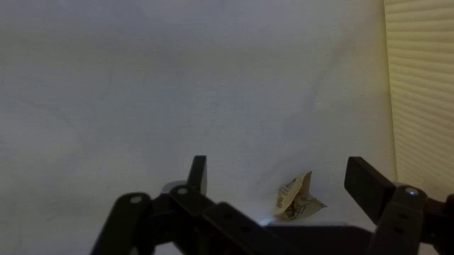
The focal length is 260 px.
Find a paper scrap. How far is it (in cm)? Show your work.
Position in the image: (299, 203)
Edge pixels: (288, 182), (303, 218)
Size in the image = √((303 − 288)² + (218 − 182)²) = 39 px
Physical size ≈ 3.2 cm
Depth = focal length × physical size / size in the image = 260 × 3.2 / 39 = 21.3 cm
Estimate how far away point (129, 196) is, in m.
0.106
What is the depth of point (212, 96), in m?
0.192
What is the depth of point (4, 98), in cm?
16.8
